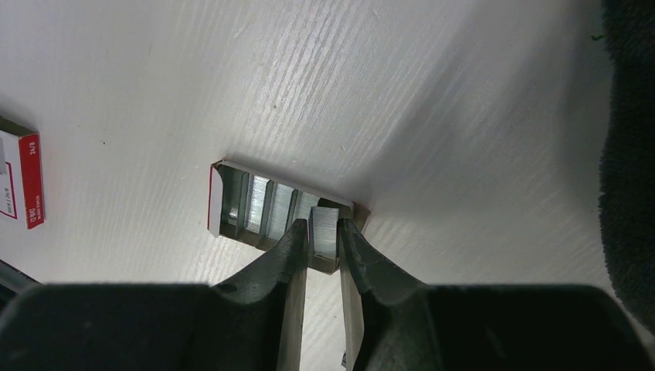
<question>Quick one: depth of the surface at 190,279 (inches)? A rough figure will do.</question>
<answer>Maybe 8 inches.</answer>
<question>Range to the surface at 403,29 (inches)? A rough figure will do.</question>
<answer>I'd say 5 inches.</answer>
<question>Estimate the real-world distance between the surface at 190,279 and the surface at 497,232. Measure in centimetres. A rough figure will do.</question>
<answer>Estimated: 18 centimetres.</answer>
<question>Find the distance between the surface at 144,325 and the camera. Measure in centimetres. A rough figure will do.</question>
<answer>About 3 centimetres from the camera.</answer>
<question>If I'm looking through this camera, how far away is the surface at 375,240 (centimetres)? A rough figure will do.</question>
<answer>16 centimetres or so.</answer>
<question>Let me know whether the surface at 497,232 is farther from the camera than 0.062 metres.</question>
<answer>yes</answer>
